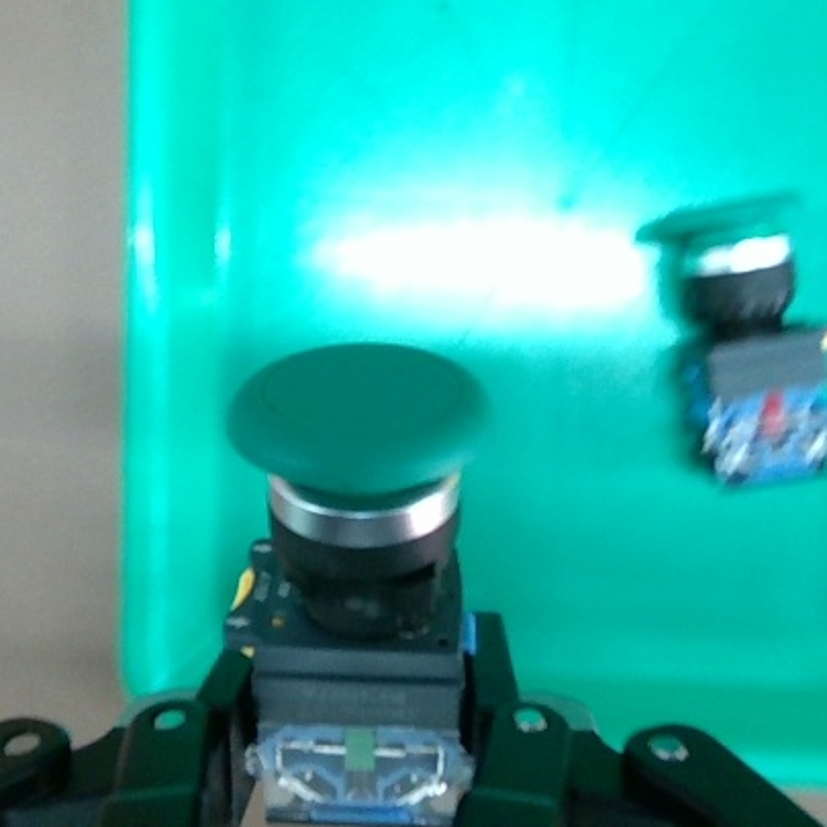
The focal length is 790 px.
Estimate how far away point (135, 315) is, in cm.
22.5
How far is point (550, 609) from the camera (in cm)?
25.1
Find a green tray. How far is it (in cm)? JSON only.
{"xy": [419, 99], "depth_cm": 24.1}
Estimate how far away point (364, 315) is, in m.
0.25
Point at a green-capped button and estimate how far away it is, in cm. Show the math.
Position in the image: (362, 419)
Endpoints: (229, 419), (482, 419)
Size in pixels = 482 - 229 = 253 px
True size ≈ 3.9 cm
Distance = focal length * true size / size in pixels = 790 * 3.9 / 253 = 12.2 cm
